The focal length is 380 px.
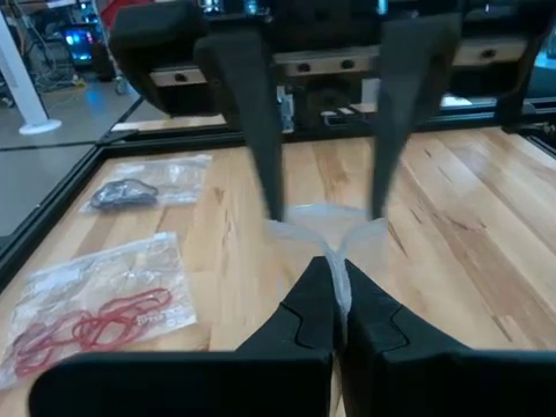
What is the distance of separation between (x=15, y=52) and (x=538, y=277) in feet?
12.427

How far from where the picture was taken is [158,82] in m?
0.190

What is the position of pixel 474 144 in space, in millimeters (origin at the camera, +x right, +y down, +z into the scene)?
(334, -110, 620)

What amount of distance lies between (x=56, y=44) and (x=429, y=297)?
5.235 m

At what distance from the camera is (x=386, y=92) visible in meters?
0.145

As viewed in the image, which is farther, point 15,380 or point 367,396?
point 15,380

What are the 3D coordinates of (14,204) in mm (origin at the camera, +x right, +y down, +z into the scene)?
(-1508, -23, 2220)

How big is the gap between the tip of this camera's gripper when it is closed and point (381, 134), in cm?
6.2

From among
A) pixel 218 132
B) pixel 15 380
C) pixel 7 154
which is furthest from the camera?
pixel 7 154

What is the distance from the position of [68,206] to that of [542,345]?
1.934 feet

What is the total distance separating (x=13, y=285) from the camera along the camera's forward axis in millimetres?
415

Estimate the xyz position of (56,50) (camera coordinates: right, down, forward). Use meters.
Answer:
(-2.536, -1.813, 4.429)

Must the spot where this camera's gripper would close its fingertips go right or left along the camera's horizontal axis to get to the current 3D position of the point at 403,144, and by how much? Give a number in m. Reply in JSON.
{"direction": "right", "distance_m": 0.031}

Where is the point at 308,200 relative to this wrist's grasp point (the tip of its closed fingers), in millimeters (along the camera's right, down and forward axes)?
(26, -30, 401)

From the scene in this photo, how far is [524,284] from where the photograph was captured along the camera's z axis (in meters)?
0.349

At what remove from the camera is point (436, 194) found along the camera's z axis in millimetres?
498

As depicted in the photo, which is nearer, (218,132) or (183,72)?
(183,72)

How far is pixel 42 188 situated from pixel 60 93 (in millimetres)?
2492

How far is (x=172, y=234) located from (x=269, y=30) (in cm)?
34.8

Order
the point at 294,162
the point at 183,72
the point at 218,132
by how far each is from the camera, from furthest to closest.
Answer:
the point at 218,132 → the point at 294,162 → the point at 183,72

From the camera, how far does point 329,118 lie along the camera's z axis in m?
0.707

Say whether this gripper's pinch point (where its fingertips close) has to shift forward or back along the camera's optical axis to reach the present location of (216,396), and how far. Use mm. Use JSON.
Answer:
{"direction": "back", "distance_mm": 73}

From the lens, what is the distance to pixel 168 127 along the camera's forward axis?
749mm

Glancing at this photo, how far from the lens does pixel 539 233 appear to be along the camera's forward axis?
1.346ft

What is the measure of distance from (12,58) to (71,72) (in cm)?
139.5

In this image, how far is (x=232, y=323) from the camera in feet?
1.122

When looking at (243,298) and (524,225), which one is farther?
(524,225)
